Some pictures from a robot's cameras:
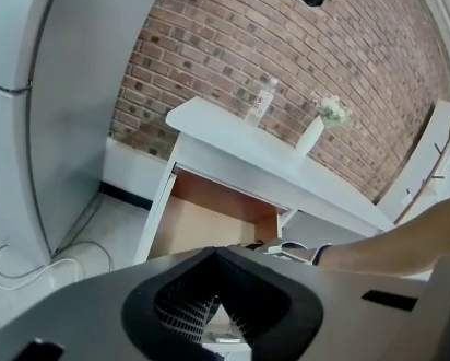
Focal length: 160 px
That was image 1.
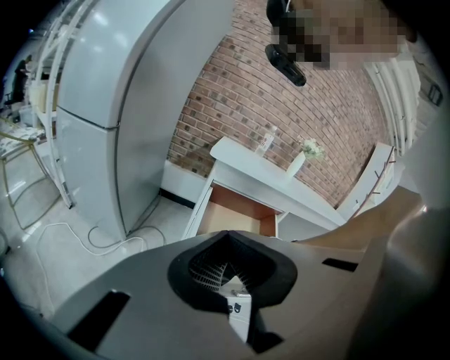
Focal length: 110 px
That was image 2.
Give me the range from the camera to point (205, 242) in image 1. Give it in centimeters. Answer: 38.8
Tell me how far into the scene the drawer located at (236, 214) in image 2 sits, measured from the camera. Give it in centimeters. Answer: 42.6
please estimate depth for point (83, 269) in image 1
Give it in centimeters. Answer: 50.9
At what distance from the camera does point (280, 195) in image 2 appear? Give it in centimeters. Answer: 30.4
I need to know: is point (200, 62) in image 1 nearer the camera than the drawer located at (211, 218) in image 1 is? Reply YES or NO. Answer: NO
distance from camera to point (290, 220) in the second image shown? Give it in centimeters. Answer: 45.2
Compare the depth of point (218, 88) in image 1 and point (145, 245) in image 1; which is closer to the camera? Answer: point (145, 245) in image 1
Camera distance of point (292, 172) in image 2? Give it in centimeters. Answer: 70.0
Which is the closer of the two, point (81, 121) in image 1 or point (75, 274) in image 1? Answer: point (81, 121) in image 1
